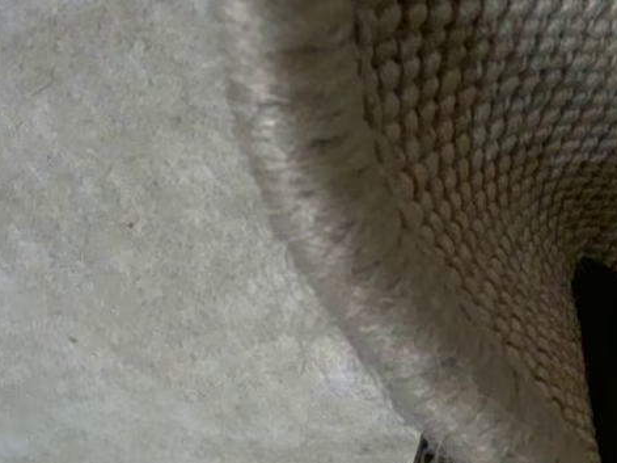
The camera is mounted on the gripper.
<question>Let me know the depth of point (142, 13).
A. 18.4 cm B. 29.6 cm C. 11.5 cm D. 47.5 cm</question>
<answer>B.</answer>
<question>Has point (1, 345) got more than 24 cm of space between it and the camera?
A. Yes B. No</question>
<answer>A.</answer>
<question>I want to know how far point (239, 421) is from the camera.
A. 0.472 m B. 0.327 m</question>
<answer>A.</answer>
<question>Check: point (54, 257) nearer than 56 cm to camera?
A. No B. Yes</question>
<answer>B.</answer>
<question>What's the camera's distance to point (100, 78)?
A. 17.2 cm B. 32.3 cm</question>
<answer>B.</answer>
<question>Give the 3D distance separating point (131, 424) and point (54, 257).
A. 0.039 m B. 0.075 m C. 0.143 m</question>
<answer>C.</answer>
